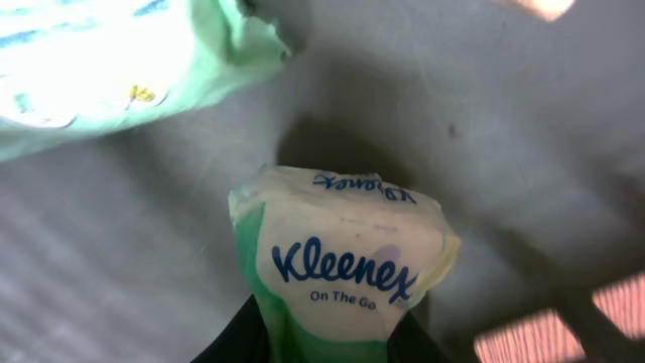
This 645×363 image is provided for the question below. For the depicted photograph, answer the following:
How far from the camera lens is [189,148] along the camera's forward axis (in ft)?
0.289

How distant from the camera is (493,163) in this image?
0.302 ft

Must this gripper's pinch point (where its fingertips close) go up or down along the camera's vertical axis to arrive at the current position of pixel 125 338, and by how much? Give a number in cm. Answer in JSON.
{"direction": "down", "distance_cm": 2.2}

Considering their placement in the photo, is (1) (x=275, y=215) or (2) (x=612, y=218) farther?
(2) (x=612, y=218)

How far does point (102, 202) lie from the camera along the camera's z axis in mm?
94

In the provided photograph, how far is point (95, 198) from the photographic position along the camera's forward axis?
3.67 inches

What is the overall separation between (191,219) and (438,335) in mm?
85

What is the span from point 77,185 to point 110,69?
0.059 meters

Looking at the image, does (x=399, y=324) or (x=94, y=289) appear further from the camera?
(x=94, y=289)

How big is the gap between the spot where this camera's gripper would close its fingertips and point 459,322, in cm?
4.5

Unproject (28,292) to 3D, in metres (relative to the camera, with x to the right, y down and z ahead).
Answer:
(-0.097, 0.036, 0.107)

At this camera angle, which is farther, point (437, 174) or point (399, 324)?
point (437, 174)

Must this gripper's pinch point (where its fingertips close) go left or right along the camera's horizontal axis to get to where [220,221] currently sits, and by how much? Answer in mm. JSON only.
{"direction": "left", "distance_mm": 30}

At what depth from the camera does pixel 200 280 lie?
0.351ft

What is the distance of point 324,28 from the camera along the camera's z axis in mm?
76

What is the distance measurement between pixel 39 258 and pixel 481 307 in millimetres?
139

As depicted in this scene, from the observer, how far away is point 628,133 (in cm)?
8.9

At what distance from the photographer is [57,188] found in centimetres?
9.1

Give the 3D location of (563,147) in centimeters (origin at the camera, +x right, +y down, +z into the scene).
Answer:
(6.7, -1.0, 9.0)

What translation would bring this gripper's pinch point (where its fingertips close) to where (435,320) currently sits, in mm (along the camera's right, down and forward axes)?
(37, 11, 10)

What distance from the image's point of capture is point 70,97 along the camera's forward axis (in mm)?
51

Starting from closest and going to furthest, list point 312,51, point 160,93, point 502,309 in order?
point 160,93 < point 312,51 < point 502,309

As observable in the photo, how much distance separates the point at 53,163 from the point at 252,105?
57mm

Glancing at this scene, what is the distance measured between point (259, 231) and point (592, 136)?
0.303 feet

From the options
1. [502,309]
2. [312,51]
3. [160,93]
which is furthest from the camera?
[502,309]

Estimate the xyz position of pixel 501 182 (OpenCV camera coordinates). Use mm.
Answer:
(51, 0, 94)

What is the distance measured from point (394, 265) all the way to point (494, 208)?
53 mm
